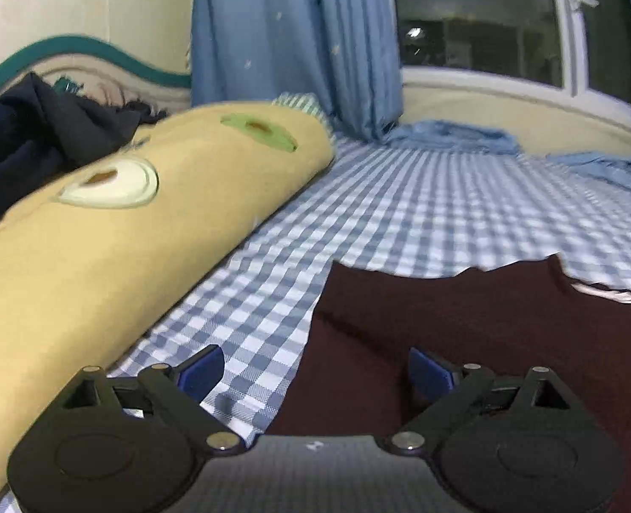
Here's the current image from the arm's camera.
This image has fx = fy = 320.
Which is closer to the camera if you compare the point at (120,424) and the point at (518,58)?
A: the point at (120,424)
B: the point at (518,58)
Answer: A
For this photo, is the point at (503,354) or the point at (79,161) closer to the camera?
A: the point at (79,161)
B: the point at (503,354)
Answer: B
I want to know how far the point at (296,195) is from the camera.
A: 22.3 in
B: 6.8 in
C: 12.3 in
D: 40.2 in
Answer: A
need distance the point at (120,424) to the point at (79,161)
A: 20.1 in
B: 32.7 in
C: 7.6 in
D: 12.3 in
Answer: A
